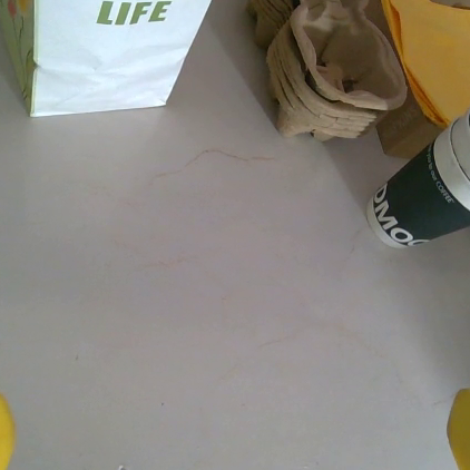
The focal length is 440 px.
The forward distance from the fingertips along the approach axis to the white paper bag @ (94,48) is 232 millimeters.
Taken left-right from the claw, the cup @ (430,201) is located 165 millimeters right.
The approach depth from the fingertips to the cup @ (430,201) is about 268 millimeters.
The alignment correction needed for the white paper bag in the gripper's own frame is 84 millimeters left and 68 millimeters up.
